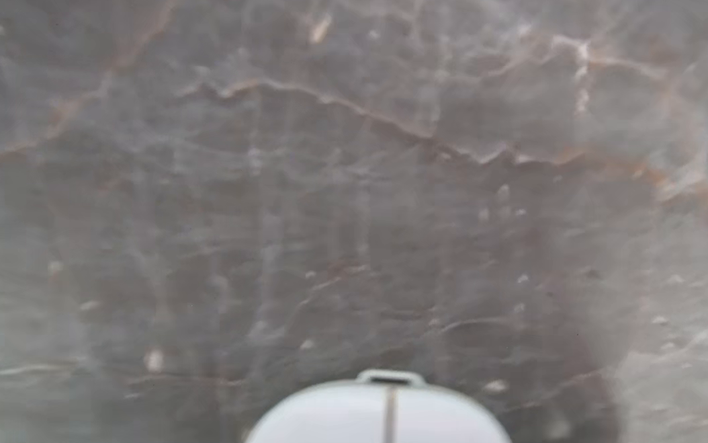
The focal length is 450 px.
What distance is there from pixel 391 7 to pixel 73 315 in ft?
0.27

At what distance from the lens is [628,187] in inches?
3.45

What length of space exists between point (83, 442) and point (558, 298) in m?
0.10

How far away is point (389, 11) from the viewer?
0.09 m

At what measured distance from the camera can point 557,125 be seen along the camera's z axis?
0.286 ft

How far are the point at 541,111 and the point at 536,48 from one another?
1.1 centimetres

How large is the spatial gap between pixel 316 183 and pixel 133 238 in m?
0.04

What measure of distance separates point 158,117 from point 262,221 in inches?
0.96

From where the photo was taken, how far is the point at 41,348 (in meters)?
0.09

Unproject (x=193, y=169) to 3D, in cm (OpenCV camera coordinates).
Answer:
(-2.9, -0.8, 9.0)

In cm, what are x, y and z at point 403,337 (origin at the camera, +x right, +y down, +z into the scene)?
(1.1, 2.3, 9.2)

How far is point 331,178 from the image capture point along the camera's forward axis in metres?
0.09

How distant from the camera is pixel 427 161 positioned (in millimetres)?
89

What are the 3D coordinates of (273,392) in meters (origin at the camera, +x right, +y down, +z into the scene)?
(-0.016, 0.034, 0.094)

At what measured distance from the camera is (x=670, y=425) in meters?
0.09

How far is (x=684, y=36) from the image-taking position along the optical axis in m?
0.09

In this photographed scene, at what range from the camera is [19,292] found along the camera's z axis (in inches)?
3.68

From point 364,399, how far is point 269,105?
0.05 metres
